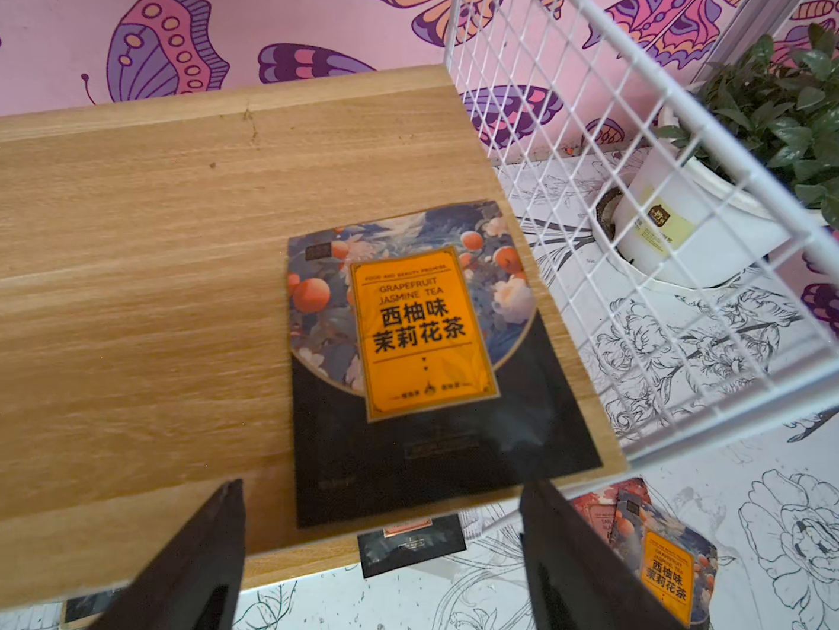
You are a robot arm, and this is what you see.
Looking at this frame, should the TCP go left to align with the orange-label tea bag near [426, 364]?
no
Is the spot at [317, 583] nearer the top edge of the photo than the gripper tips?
no
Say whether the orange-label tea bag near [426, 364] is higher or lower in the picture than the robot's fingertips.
higher
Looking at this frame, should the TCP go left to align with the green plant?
no
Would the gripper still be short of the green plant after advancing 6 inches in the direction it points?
yes
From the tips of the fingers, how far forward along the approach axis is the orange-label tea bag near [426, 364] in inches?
~1.3 inches
